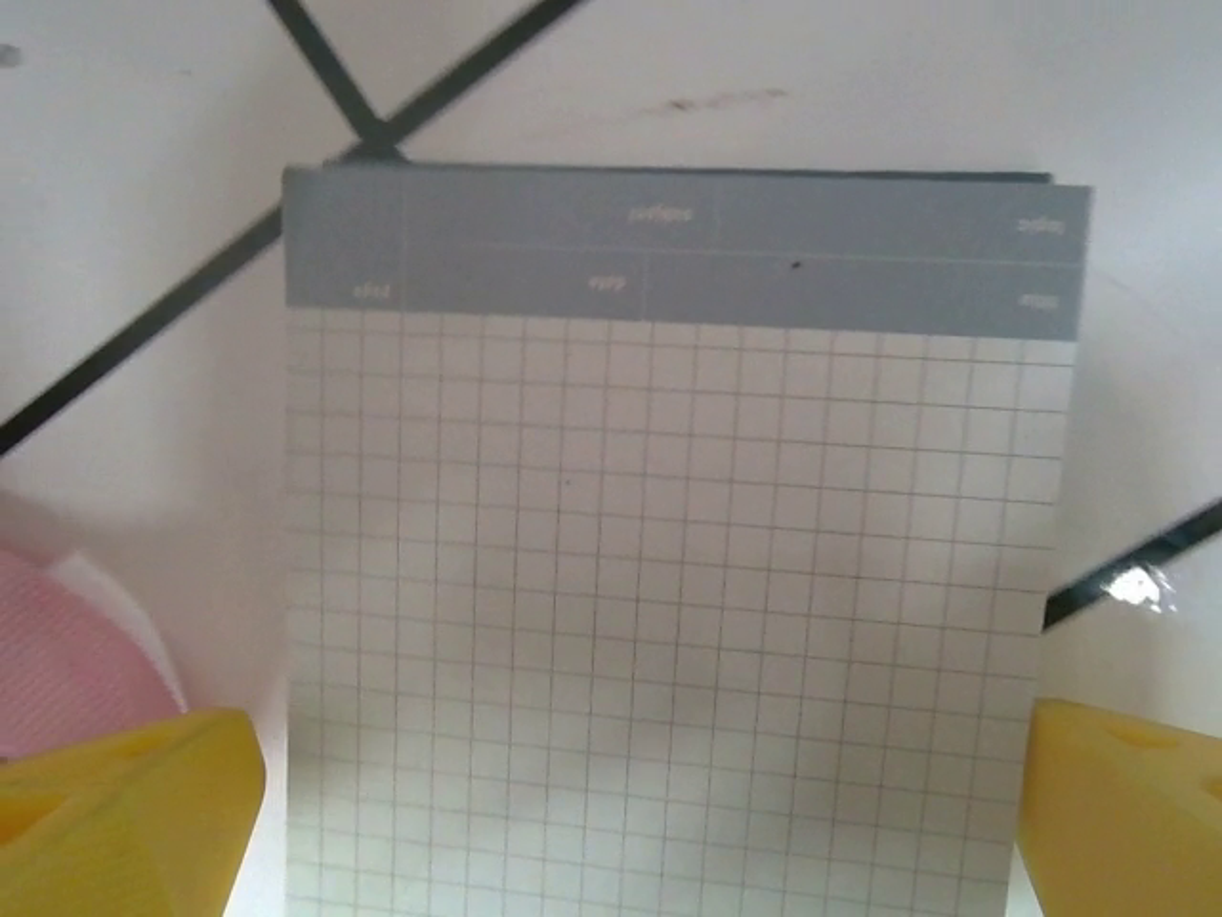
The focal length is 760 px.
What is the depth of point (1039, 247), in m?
0.084
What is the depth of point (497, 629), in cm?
9.6
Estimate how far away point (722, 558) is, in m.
0.092
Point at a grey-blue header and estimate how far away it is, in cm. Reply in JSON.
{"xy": [688, 249], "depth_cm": 9.0}
